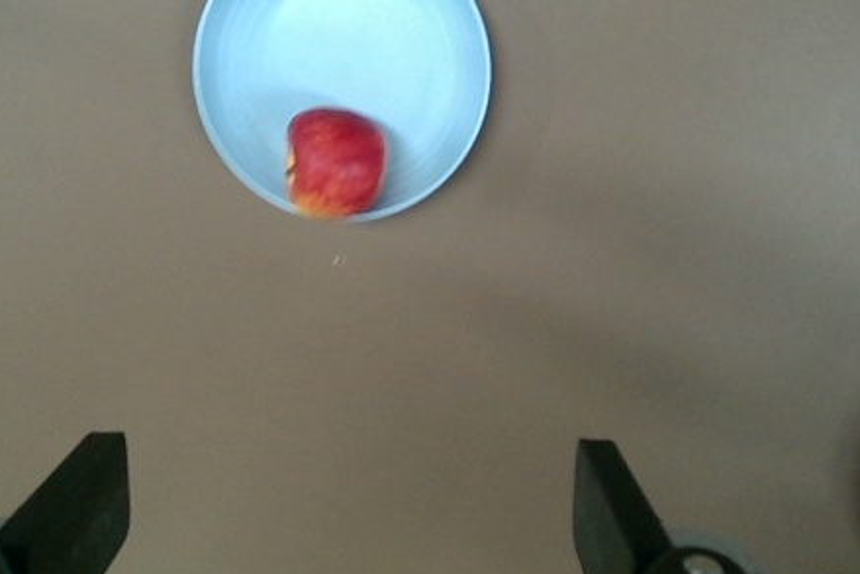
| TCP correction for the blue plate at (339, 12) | left by 3.1 centimeters; up by 15.6 centimeters |
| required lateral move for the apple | left |
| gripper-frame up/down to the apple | up by 5.3 centimeters |
